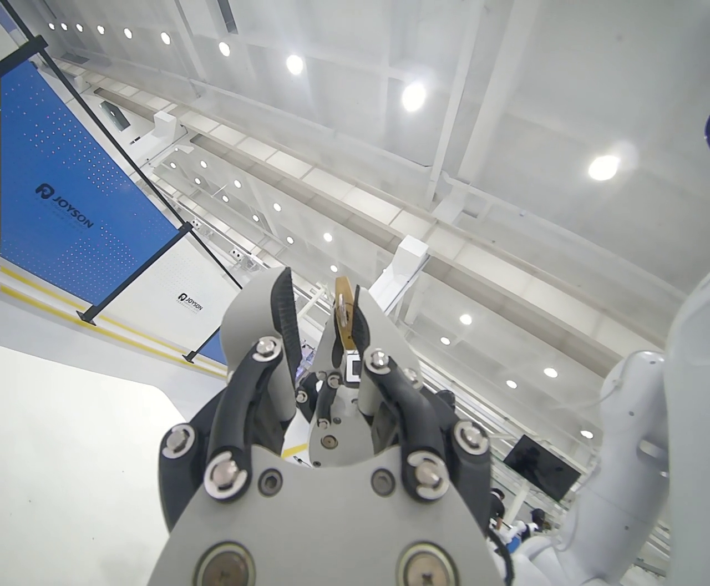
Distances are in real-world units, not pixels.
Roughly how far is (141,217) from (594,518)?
2690 mm

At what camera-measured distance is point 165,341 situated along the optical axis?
2938 millimetres

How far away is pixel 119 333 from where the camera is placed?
91.25 inches

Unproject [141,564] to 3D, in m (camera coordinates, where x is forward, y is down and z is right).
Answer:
(0.255, 0.291, -0.210)

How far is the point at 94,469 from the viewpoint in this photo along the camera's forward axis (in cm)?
31.3

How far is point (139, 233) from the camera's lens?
2.079 m

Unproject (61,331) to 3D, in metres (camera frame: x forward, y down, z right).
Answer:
(1.626, 0.229, -1.802)

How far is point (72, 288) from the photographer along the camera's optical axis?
1.886 metres

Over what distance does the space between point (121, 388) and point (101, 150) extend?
6.192 ft

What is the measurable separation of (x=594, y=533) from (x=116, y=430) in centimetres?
68.5

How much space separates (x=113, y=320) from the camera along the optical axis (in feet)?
7.556

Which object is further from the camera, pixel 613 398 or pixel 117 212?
pixel 117 212

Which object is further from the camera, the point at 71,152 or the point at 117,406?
the point at 71,152

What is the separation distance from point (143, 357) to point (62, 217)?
1301 millimetres

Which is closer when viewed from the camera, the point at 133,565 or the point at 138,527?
the point at 133,565

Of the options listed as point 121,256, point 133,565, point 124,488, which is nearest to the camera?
point 133,565

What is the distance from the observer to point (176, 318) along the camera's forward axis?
2.883 m

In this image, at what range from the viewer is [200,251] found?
2.655 meters

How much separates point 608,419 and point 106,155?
8.302ft

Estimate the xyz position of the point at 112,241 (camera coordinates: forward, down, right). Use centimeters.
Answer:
(194.3, -41.8, -169.7)

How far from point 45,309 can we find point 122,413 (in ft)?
6.523

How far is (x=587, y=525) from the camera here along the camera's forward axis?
291mm

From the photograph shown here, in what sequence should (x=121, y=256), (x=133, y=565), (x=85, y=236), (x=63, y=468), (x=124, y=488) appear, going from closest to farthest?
(x=133, y=565)
(x=63, y=468)
(x=124, y=488)
(x=85, y=236)
(x=121, y=256)
